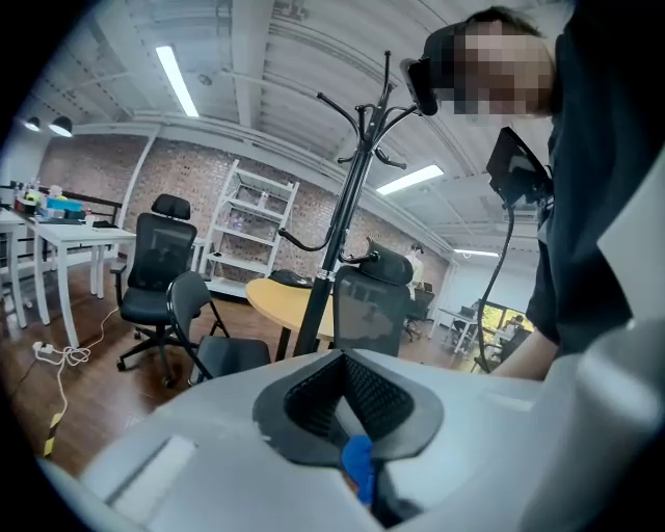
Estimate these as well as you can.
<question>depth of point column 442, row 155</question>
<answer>~164.0 centimetres</answer>
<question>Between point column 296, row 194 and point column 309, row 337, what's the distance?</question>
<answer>~278.8 centimetres</answer>
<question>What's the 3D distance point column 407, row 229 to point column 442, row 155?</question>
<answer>~222.0 centimetres</answer>
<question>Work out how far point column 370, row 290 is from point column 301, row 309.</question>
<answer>~35.5 centimetres</answer>
